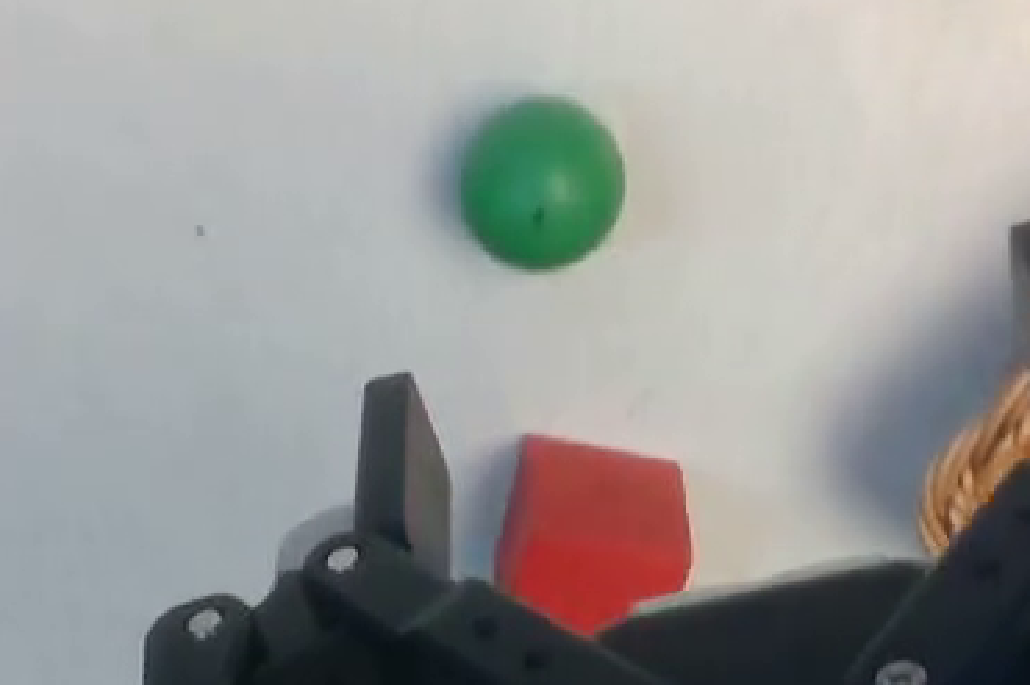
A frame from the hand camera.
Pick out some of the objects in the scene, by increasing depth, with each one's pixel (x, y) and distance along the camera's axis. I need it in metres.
1. green ball: [542, 181], 0.423 m
2. red cube: [589, 533], 0.482 m

